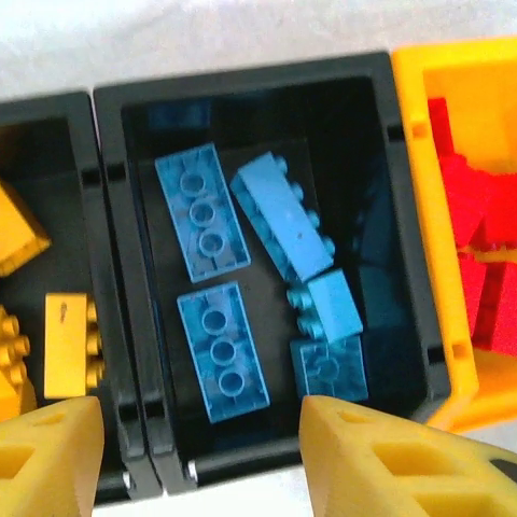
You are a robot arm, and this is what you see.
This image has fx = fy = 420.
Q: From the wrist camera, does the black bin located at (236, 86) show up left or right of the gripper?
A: right
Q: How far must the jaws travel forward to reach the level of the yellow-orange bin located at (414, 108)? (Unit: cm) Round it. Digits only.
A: 11
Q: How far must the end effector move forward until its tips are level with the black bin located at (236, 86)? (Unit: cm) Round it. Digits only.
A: 11
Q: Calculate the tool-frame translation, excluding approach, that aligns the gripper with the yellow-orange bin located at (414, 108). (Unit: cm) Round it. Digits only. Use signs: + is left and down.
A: [-9, -5]
